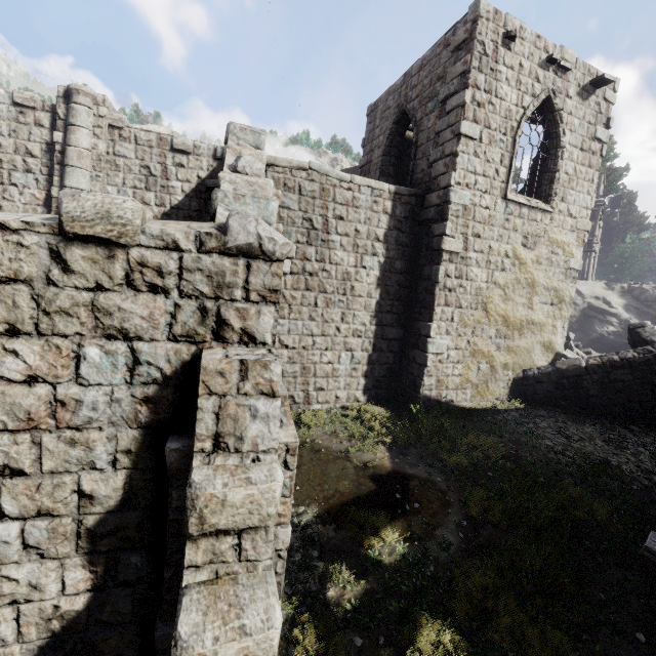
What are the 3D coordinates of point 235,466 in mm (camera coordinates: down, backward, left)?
(1279, -3020, 854)

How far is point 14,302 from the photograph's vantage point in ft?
9.92

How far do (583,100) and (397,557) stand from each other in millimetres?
13688

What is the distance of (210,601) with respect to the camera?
106 inches

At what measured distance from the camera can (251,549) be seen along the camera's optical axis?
119 inches

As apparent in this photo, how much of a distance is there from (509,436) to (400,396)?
3.18 meters

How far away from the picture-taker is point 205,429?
3.04 metres

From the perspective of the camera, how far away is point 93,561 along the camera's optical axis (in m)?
3.56

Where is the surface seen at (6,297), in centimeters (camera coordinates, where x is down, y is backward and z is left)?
(-28, -300, 294)

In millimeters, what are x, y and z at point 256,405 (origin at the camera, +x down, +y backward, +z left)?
(749, -3174, 689)

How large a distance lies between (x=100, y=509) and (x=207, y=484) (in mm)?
1709

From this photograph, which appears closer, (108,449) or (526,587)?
(108,449)

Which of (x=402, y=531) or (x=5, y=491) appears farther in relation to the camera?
(x=402, y=531)

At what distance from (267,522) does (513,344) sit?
33.6 feet

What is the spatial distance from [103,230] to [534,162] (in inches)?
590

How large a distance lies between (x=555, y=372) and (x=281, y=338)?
8643 millimetres

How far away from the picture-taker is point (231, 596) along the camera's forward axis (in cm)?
276

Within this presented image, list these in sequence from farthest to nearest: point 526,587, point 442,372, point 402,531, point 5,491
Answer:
1. point 442,372
2. point 402,531
3. point 526,587
4. point 5,491

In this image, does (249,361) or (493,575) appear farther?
(493,575)

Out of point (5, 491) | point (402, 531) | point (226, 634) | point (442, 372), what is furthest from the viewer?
point (442, 372)

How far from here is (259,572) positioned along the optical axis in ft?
9.86

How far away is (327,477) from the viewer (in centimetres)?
717

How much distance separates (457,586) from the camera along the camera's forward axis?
16.4 ft
